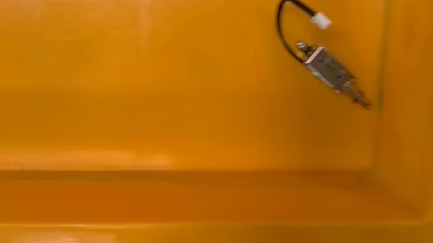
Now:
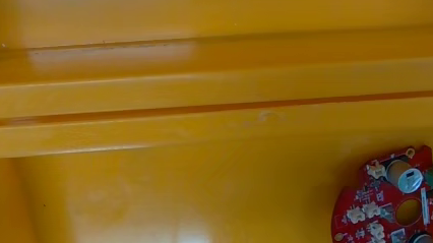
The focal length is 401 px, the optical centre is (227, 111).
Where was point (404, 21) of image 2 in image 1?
[284, 168]
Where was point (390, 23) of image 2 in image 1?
[272, 169]
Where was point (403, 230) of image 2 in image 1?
out of view
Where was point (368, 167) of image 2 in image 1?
out of view
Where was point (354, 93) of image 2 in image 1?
out of view
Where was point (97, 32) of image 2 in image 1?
[17, 161]
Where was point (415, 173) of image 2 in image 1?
out of view
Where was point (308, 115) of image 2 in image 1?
out of view
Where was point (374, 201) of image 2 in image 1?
out of view
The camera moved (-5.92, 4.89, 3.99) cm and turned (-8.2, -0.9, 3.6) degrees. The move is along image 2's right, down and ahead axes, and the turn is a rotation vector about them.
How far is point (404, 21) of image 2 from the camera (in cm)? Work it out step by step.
In image 1: (284, 168)
Lens distortion: small
With the camera's turn undone = (284, 168) rotated by (8.2, 0.9, -3.6) degrees = (292, 106)
Shift in x = 292 - 404 = -112 px
Pixels from centre = 292 - 227 = 65 px
Depth = (focal length * move right - pixels from centre * move ahead) / shift = (401 * (-5.92) - 65 * 3.99) / (-112) = (-2373.92 - 259.35) / (-112) = -2633.27 / (-112) = 23.5 cm
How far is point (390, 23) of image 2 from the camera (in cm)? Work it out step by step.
In image 1: (272, 169)
Lens distortion: small
With the camera's turn undone = (272, 169) rotated by (8.2, 0.9, -3.6) degrees = (280, 108)
Shift in x = 280 - 390 = -110 px
Pixels from centre = 280 - 227 = 53 px
Depth = (focal length * move right - pixels from centre * move ahead) / shift = (401 * (-5.92) - 53 * 3.99) / (-110) = (-2373.92 - 211.47) / (-110) = -2585.39 / (-110) = 23.5 cm
